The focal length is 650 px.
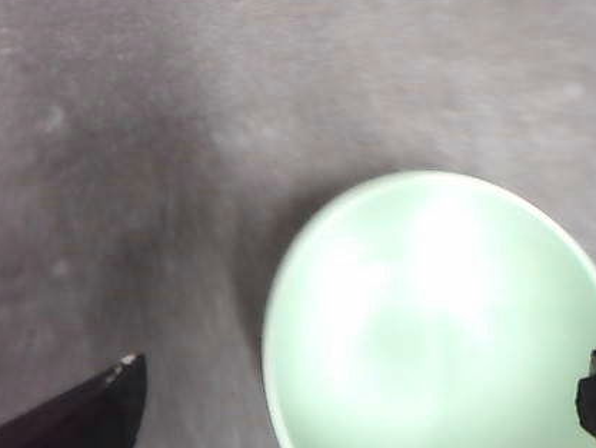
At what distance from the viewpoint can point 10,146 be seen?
28.5 cm

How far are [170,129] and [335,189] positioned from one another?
7.8 cm

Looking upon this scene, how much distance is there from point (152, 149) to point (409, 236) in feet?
0.392

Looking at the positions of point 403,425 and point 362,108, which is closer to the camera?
point 403,425

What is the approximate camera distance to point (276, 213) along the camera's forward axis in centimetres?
29.5

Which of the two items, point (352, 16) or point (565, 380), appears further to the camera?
point (352, 16)

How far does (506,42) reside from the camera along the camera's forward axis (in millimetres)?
354

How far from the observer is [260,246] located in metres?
0.289

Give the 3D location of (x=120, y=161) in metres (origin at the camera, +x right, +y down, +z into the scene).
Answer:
(-0.076, -0.027, 0.291)

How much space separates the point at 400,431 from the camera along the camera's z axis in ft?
0.859

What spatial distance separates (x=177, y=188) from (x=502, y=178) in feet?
0.522

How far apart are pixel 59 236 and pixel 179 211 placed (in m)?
0.048

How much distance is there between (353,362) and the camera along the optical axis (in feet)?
0.889

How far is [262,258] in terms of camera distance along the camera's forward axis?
0.943ft

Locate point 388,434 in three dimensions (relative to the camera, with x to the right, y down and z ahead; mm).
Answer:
(36, 85, 259)

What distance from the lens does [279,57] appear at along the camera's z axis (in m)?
0.323

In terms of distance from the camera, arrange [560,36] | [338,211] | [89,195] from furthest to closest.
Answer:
[560,36]
[89,195]
[338,211]

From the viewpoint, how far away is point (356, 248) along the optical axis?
257mm

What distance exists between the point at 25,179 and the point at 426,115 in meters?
0.186

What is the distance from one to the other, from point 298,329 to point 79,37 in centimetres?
17.1

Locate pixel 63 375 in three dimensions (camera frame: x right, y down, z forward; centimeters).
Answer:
(-8.8, 5.8, 25.7)

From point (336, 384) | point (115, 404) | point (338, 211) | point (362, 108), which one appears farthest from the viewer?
point (362, 108)

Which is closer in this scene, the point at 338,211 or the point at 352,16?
the point at 338,211
